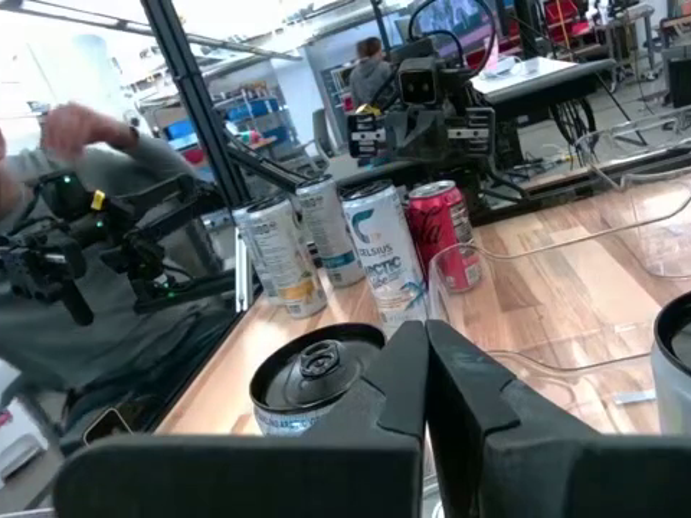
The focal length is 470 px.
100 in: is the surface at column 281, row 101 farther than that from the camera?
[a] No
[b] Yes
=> [b] Yes
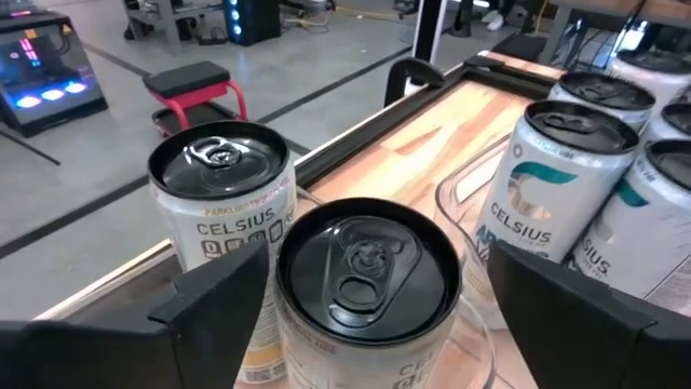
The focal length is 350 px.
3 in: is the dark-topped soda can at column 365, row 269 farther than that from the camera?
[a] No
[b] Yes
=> [b] Yes
